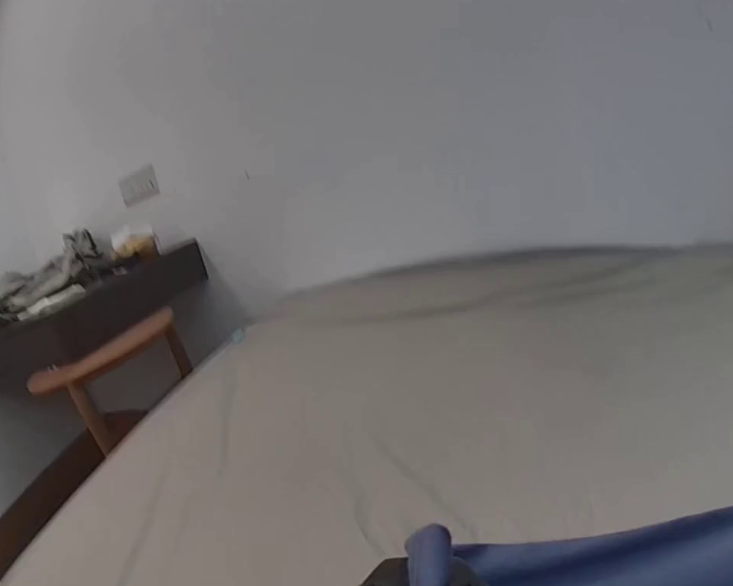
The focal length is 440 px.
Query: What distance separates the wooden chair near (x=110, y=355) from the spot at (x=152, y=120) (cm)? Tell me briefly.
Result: Best guess: 83.8 centimetres.
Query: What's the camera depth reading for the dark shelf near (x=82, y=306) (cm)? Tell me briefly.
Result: Depth: 96.2 centimetres.
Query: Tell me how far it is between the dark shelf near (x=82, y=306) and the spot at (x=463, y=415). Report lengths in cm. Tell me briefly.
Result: Looks like 95.1 centimetres.
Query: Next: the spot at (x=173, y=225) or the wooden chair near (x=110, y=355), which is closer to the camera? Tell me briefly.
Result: It's the wooden chair near (x=110, y=355).
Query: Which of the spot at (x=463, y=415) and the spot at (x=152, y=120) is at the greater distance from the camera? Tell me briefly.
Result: That's the spot at (x=152, y=120).
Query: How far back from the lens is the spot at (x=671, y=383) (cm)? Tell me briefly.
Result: Roughly 48.5 centimetres.
